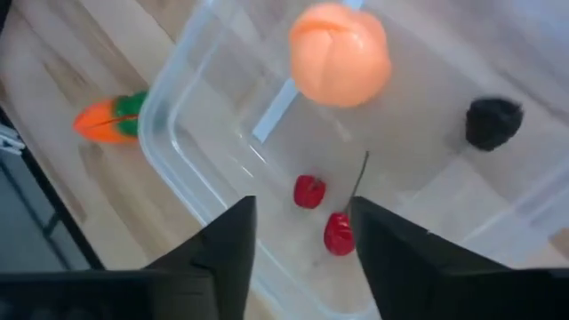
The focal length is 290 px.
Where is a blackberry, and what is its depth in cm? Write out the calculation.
Position in the image: (493, 122)
Opposite edges: (494, 98), (494, 148)
Apparent span = 148 - 98 = 50 px
True span ≈ 2.5 cm
Depth = focal length × true span / apparent span = 290 × 2.5 / 50 = 14.5 cm
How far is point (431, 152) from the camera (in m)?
0.170
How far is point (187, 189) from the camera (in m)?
0.250
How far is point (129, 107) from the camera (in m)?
0.229
